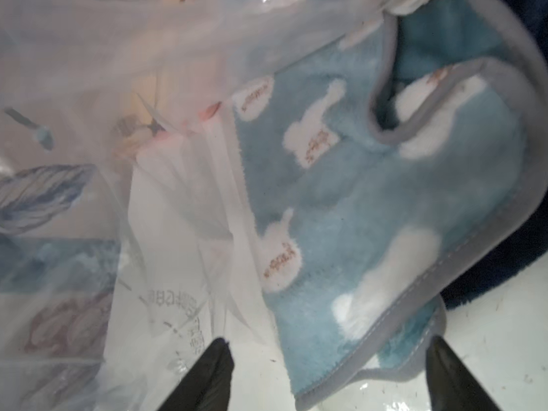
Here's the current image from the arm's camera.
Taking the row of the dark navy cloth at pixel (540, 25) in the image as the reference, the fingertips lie below it.
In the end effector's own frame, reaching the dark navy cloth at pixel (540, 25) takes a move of 10.2 cm to the right, 7.2 cm up and 10.8 cm forward.
